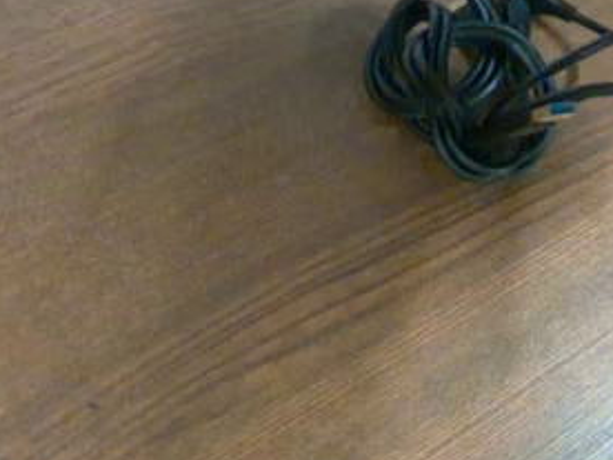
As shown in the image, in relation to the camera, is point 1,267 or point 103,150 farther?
point 103,150

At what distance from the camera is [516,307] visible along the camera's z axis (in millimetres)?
362

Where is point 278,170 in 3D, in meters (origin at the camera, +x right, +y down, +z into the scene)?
(-0.014, -0.031, 0.371)

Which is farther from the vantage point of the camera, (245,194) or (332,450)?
(245,194)

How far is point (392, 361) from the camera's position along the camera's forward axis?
343mm

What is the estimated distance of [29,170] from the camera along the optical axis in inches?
13.83

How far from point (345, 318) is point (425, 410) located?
0.057m

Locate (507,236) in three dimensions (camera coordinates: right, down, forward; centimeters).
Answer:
(10.6, 0.3, 37.6)

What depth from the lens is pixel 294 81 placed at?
1.286 ft

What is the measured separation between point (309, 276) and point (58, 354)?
0.118 meters

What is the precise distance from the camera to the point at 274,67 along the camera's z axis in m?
0.394

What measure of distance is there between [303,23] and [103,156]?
13.6 centimetres

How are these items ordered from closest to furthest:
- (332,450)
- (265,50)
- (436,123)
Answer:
1. (332,450)
2. (436,123)
3. (265,50)

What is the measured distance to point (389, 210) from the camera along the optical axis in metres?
0.372

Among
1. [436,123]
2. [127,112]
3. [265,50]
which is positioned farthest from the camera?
[265,50]

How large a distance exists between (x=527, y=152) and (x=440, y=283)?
0.283ft

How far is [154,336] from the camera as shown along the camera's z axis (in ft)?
1.085

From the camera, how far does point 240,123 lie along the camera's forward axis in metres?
0.378

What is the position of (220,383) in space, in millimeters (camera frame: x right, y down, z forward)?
(-38, 68, 327)

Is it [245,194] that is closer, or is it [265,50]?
[245,194]

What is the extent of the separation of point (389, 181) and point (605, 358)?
0.143 metres

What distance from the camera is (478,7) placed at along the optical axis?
1.222ft

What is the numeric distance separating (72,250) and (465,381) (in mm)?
195
